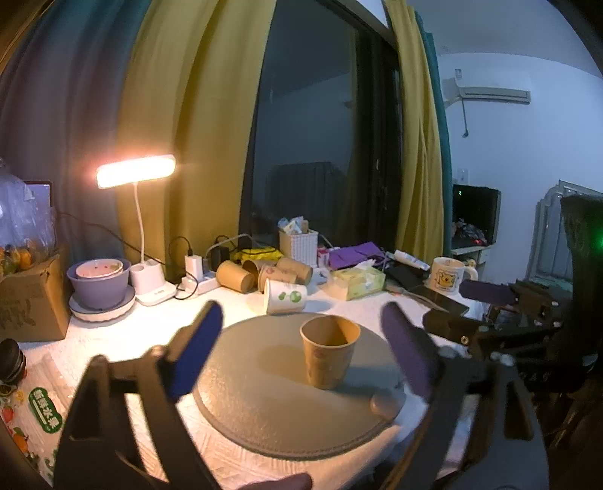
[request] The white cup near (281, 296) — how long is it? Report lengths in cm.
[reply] approx. 8.6 cm
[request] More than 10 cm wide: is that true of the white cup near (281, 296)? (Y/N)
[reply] N
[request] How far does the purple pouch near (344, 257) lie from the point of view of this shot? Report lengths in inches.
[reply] approx. 28.7 in
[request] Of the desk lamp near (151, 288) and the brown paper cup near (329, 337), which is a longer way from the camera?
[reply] the desk lamp
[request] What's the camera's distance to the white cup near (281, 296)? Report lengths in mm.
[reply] approx. 444 mm
